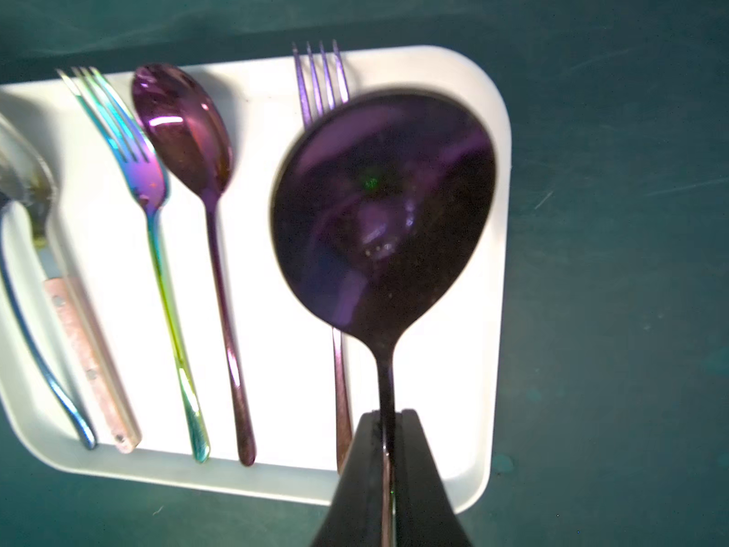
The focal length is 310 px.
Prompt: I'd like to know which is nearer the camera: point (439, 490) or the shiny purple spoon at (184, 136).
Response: Point (439, 490).

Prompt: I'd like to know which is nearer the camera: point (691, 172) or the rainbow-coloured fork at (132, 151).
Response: Point (691, 172).

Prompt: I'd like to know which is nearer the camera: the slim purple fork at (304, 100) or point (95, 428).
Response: The slim purple fork at (304, 100).

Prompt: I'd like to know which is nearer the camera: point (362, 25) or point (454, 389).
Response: Point (362, 25).

